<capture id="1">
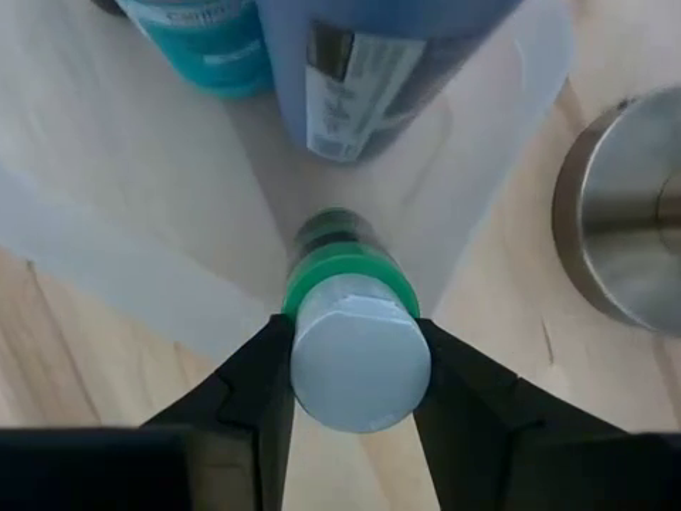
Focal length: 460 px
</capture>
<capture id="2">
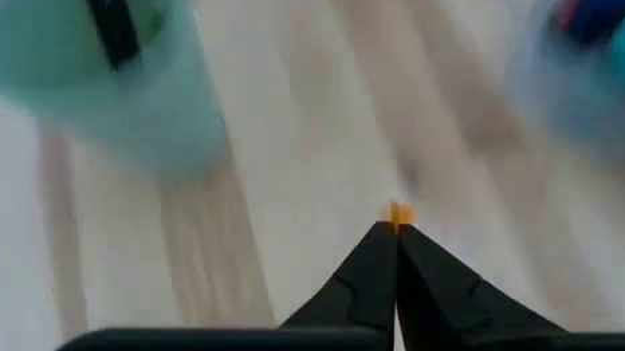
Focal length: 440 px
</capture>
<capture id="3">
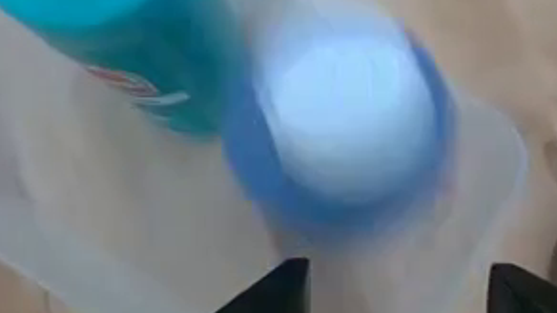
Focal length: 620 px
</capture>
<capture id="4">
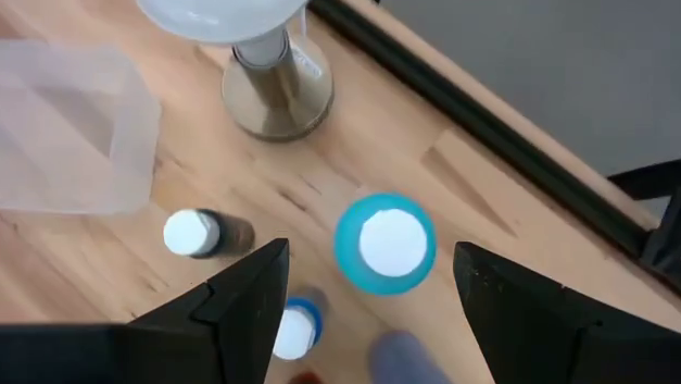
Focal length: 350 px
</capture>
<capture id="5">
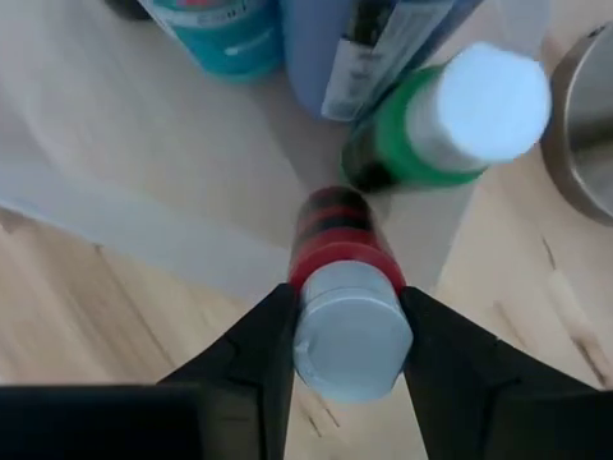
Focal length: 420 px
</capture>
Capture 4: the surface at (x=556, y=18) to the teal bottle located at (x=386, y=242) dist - 150 cm.
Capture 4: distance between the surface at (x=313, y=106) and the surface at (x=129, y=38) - 19 cm.
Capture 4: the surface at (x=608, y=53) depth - 124 cm.
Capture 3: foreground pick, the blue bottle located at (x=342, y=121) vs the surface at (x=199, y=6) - The blue bottle located at (x=342, y=121).
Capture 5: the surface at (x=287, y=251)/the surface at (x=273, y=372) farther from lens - The surface at (x=287, y=251).
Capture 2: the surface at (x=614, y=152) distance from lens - 23 cm.
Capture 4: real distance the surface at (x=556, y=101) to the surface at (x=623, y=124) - 23 cm.
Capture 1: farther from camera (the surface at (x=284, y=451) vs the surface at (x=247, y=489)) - The surface at (x=284, y=451).
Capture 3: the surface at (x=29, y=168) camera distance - 28 cm.
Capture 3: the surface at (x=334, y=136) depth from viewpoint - 12 cm.
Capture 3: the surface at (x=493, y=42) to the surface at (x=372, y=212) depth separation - 13 cm.
